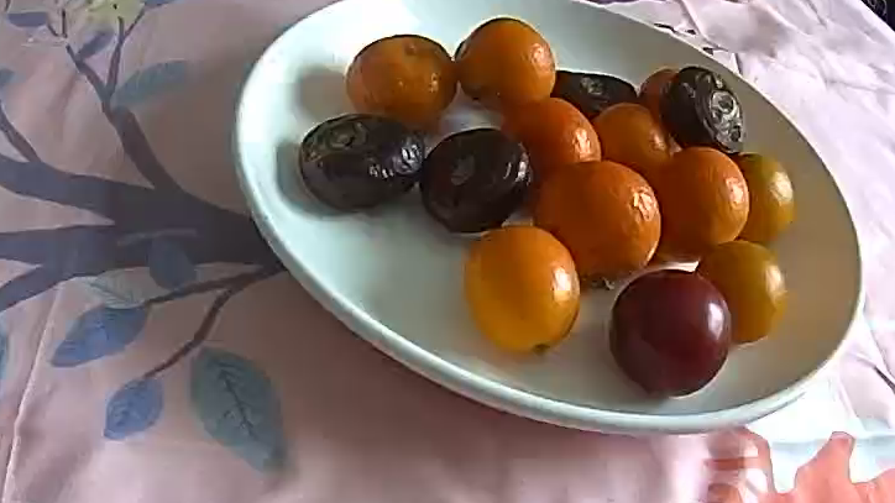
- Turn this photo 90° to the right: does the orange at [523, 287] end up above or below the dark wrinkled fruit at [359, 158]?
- Below
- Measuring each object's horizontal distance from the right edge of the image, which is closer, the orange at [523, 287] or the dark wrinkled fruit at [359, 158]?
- The orange
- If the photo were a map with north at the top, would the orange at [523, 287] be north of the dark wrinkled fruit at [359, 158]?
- No
